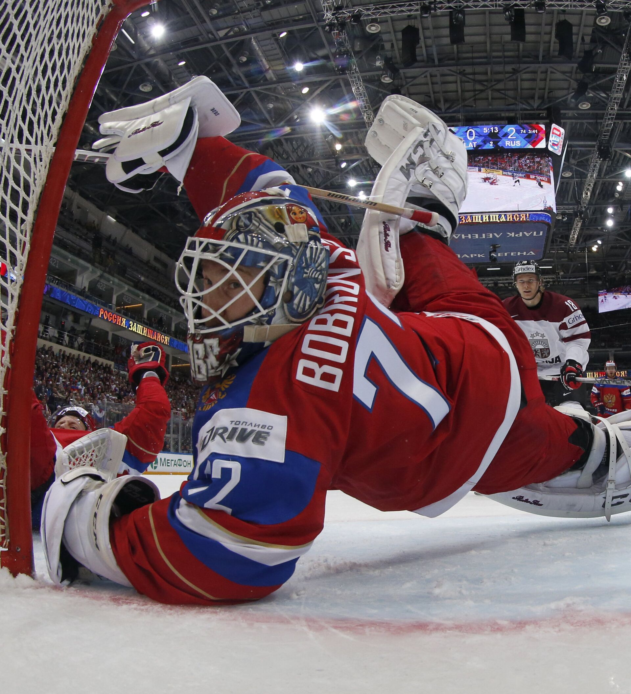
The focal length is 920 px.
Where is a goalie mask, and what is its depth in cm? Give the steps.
Position in the image: (249, 279)
Opposite edges: (194, 379), (292, 200)
Apparent size = √((292 − 194)² + (379 − 200)²) = 204 px
Physical size ≈ 34.6 cm
Depth = focal length × physical size ÷ apparent size = 920 × 34.6 ÷ 204 = 156.0 cm
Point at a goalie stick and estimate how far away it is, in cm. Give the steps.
Position in the image: (314, 192)
Opposite edges: (23, 147), (436, 217)
Apparent size = √((436 − 23)² + (217 − 147)²) = 419 px
Physical size ≈ 88.0 cm
Depth = focal length × physical size ÷ apparent size = 920 × 88.0 ÷ 419 = 193.2 cm
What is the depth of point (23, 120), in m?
1.616
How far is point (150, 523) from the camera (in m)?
1.462
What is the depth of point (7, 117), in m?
1.587
